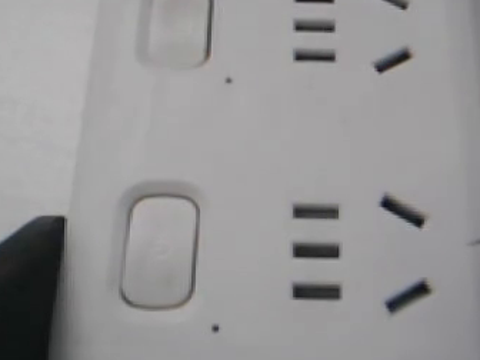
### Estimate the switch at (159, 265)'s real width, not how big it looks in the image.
~1.1 cm

